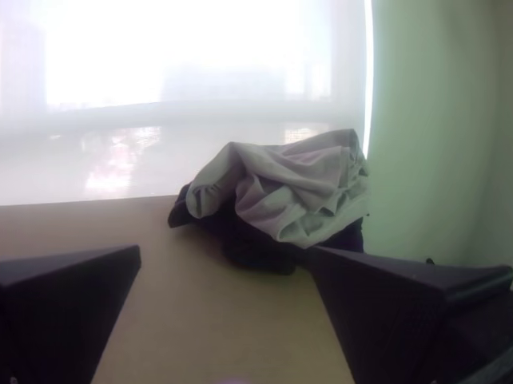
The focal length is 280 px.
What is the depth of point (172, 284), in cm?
29.7
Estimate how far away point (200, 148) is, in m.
0.660
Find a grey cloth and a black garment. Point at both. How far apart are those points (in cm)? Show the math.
Grey cloth: pixel (296, 183), depth: about 29.3 cm
Black garment: pixel (251, 249), depth: about 29.7 cm
Offset across the image: about 8.8 cm
Depth offset = 29.7 - 29.3 = 0.4 cm
Distance = sqrt(offset across the image^2 + depth offset^2) = sqrt(8.8^2 + 0.4^2) = 8.8 cm
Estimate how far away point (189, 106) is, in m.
0.626
